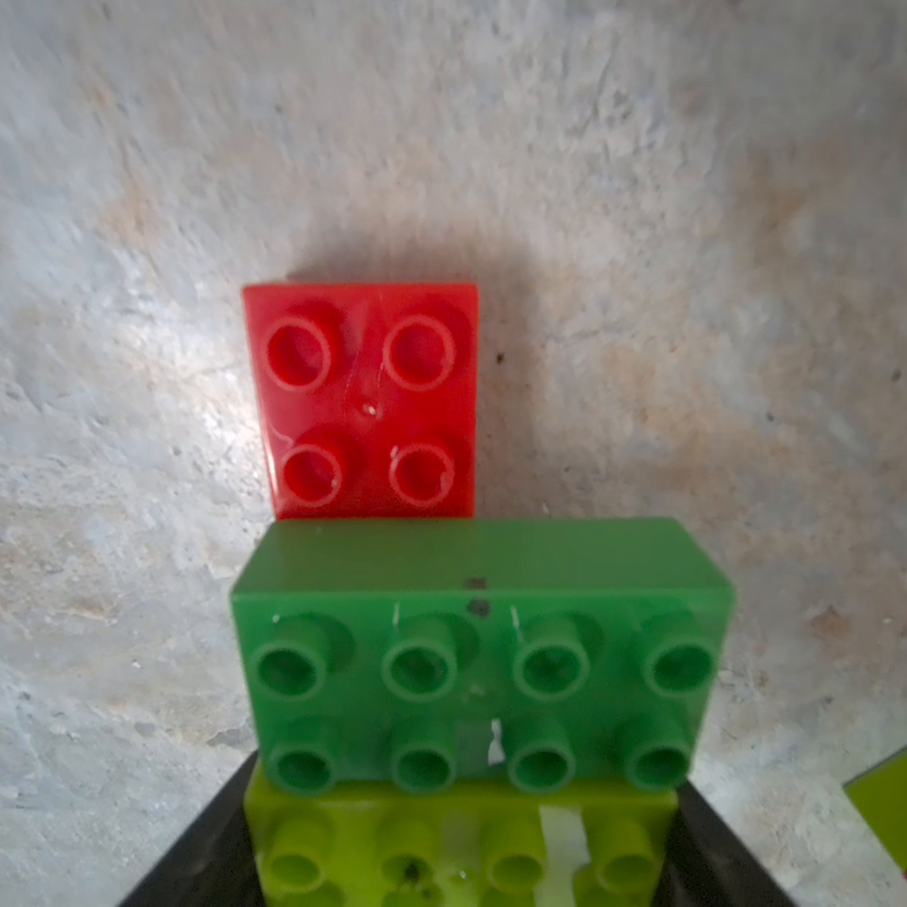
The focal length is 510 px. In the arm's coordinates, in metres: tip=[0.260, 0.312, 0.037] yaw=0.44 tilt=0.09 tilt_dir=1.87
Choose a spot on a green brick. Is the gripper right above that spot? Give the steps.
Green brick: pixel (346, 852)
Spot straight below the gripper: (452, 769)
Offset right in the picture: about -0.015 m
Offset up in the picture: about 0.009 m, after correcting for the viewing angle (in raw pixels, the point is below the landing spot)
Picture right, in the arm's axes = (cos(yaw), sin(yaw)) = (cos(0.44), sin(0.44)) = (0.905, 0.426)
Picture up, in the arm's axes = (-sin(yaw), cos(yaw)) = (-0.426, 0.905)
Move = offset right * picture right + offset up * picture up = -0.015 * (0.905, 0.426) + 0.009 * (-0.426, 0.905) = (-0.017, 0.002) m
New position = tip + move = (0.260, 0.312) + (-0.017, 0.002) = (0.243, 0.314) m
Distance to move = sqrt((-0.017)^2 + 0.002^2) = 0.017 m
Lined up (within 0.02 m)? 0.017 < 0.02, so yes
